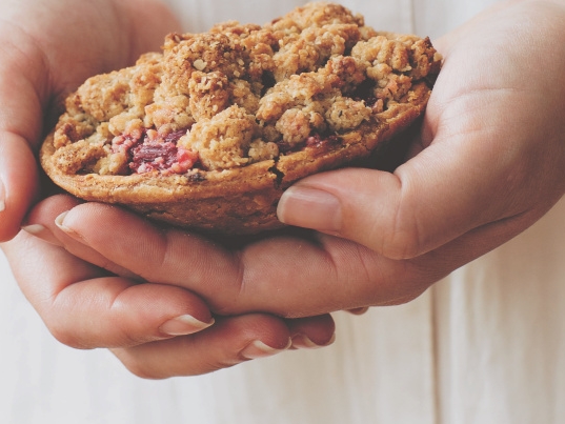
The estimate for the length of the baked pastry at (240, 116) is 4 inches.
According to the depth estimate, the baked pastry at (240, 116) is 12 inches from the camera.
